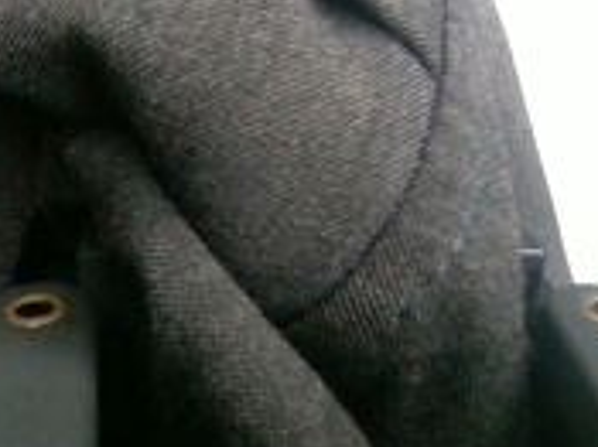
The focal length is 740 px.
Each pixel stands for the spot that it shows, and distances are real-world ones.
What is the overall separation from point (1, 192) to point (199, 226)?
2.6 centimetres

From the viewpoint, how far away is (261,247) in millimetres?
71

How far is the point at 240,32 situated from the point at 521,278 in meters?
0.038

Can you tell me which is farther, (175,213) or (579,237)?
(579,237)

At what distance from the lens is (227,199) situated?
70mm

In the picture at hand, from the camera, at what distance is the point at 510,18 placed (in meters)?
0.557

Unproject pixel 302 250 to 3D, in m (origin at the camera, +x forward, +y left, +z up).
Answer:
(0.071, 0.000, -0.003)

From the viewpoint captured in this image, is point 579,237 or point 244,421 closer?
point 244,421

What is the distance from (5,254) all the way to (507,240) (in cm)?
5.5

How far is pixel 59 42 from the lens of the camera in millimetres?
67

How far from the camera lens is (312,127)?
0.071 metres

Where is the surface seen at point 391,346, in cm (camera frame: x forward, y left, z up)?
(7.4, -0.9, -1.2)

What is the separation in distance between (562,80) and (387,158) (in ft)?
1.745

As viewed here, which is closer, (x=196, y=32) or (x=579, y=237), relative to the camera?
(x=196, y=32)

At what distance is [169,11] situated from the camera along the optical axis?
6.8cm

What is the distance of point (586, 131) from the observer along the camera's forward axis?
56.0cm

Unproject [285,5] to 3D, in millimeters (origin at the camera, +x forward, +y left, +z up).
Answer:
(71, 1, 21)

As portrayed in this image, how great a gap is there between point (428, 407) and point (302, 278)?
1.9 cm

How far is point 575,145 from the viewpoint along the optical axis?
21.70 inches

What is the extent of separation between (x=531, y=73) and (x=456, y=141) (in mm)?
507

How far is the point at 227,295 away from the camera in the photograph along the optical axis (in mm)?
70
